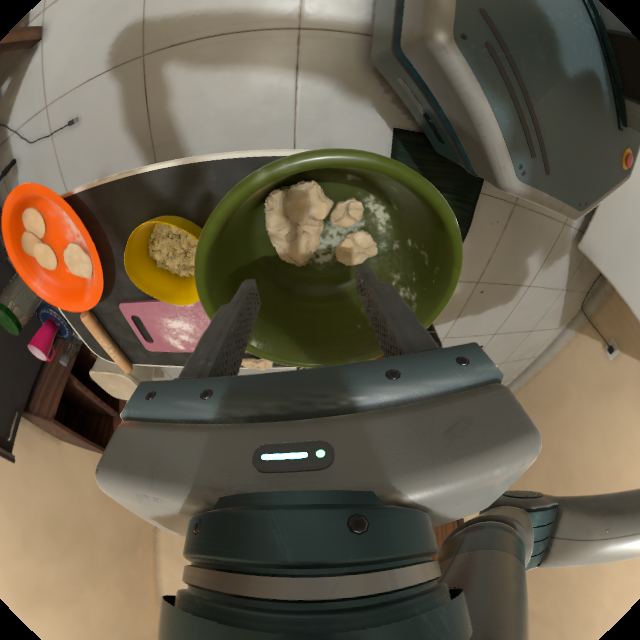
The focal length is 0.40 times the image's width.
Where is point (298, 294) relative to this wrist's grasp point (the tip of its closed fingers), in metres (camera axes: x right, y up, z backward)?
(-0.019, 0.007, -0.148)

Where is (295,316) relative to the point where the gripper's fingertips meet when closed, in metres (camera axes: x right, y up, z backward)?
(-0.022, -0.024, -0.132)

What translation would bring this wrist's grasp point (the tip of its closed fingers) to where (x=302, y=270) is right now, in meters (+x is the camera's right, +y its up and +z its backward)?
(-0.012, 0.037, -0.131)

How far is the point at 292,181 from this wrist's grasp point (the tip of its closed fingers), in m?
0.12

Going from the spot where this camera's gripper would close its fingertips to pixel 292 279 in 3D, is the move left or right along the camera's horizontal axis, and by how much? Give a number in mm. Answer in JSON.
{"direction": "left", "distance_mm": 27}

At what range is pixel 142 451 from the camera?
0.05 metres

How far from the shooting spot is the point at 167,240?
259 millimetres

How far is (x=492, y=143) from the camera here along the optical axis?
20.9 centimetres

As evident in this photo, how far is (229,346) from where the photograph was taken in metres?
0.13

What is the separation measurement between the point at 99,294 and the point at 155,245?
0.14 meters

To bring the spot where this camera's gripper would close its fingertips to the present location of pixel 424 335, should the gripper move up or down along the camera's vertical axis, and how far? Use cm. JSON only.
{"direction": "down", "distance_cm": 3.5}

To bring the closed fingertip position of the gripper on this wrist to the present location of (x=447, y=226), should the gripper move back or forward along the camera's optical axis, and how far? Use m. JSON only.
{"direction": "back", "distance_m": 0.026}

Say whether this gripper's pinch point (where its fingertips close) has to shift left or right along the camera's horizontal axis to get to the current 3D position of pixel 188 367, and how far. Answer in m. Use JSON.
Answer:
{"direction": "left", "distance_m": 0.049}

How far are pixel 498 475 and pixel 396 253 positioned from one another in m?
0.30

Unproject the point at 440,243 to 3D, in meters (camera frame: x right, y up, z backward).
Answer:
(0.114, 0.072, -0.216)

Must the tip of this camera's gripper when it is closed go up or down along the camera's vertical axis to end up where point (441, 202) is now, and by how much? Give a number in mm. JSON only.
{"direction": "up", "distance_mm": 59}

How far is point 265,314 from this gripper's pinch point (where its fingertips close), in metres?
0.12

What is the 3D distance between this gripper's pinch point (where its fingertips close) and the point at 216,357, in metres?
0.11

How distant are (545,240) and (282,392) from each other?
38.89 inches

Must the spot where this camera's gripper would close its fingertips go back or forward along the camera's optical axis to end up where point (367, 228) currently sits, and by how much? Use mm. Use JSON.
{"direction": "forward", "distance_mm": 89}
